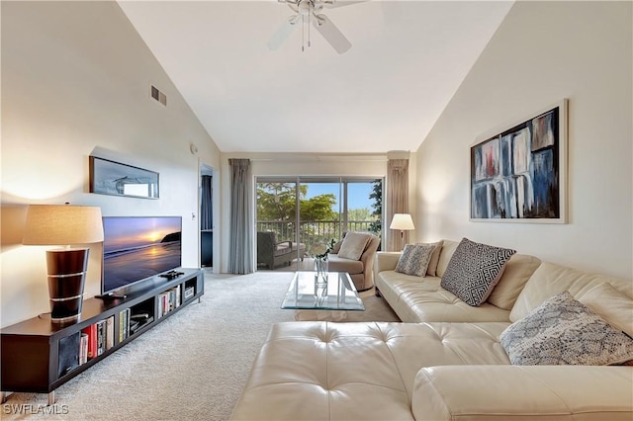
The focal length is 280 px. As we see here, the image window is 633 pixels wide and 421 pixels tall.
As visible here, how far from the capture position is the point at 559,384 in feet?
2.67

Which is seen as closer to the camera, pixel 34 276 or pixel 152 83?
pixel 34 276

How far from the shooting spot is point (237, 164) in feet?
16.6

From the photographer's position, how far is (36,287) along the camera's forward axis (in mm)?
1901

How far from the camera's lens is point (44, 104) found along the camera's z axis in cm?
194

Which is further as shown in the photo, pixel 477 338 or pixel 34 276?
pixel 34 276

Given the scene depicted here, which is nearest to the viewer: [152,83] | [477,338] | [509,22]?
[477,338]

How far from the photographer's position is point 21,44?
5.86 feet

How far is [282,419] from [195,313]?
2.52m

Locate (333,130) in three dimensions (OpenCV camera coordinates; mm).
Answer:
(279, -1282, 4441)

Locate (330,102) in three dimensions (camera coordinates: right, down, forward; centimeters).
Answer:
(20, -149, 380)

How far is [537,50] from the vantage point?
221cm

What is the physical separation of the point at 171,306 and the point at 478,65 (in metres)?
4.16

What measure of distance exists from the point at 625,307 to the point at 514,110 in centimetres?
187

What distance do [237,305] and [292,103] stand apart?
2.75 m

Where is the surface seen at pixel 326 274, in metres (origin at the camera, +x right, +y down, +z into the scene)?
(0.11, 0.69, 2.98)

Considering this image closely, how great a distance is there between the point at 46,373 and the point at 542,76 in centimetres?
390

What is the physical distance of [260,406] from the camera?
946 millimetres

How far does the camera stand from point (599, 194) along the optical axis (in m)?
1.71

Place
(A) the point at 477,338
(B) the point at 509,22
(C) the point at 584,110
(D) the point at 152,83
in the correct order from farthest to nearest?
1. (D) the point at 152,83
2. (B) the point at 509,22
3. (C) the point at 584,110
4. (A) the point at 477,338

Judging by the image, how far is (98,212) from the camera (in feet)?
6.55

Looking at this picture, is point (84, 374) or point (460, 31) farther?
point (460, 31)

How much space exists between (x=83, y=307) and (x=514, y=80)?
4001 mm
